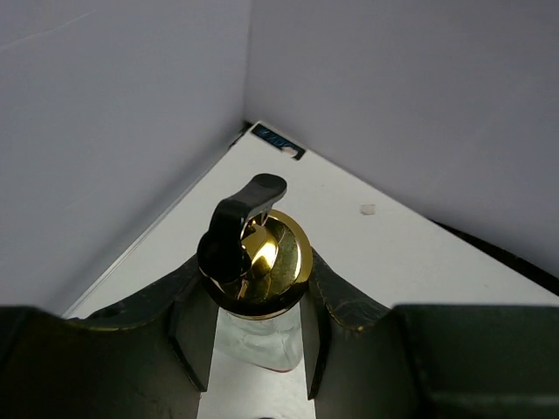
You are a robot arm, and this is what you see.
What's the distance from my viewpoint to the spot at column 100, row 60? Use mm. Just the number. 327
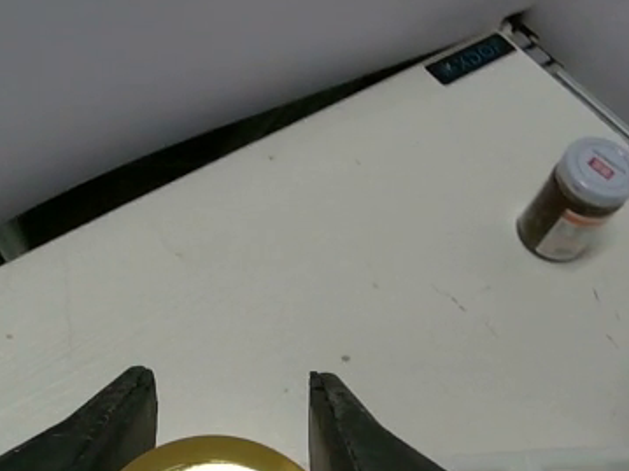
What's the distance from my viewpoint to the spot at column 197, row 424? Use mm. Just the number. 491
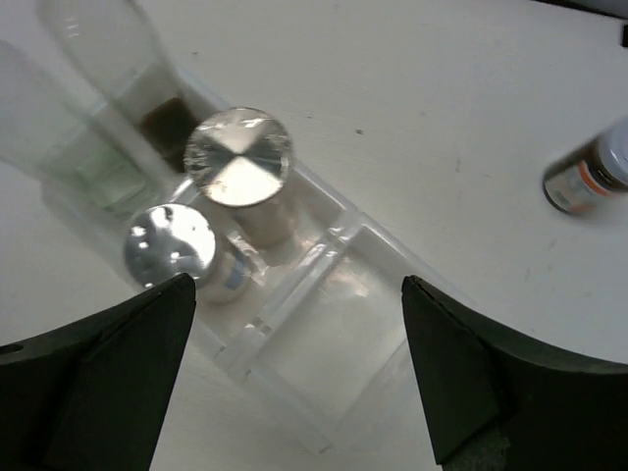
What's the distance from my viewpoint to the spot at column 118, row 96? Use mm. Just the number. 253
